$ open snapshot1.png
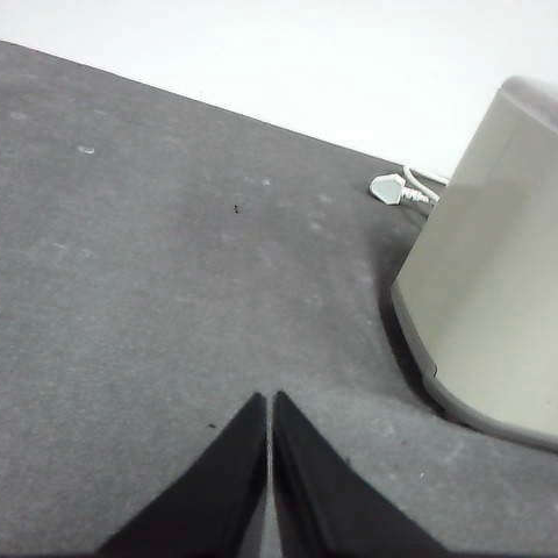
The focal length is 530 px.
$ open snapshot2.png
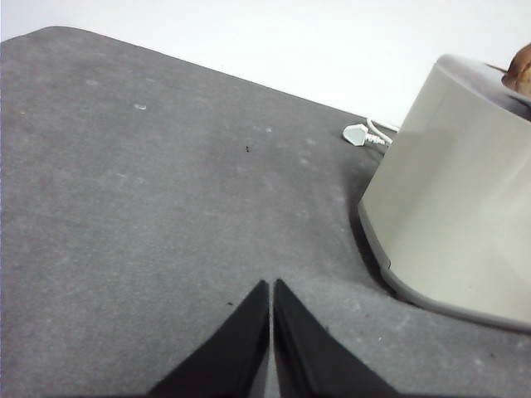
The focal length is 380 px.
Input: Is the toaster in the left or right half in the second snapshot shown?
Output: Right.
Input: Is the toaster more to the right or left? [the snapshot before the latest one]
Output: Right.
